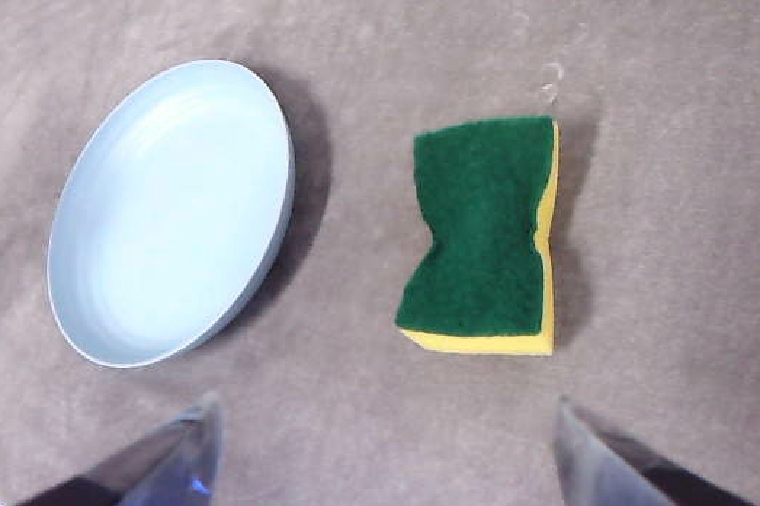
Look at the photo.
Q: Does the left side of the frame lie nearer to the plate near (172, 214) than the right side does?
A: Yes
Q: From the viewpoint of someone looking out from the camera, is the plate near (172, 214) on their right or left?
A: Left
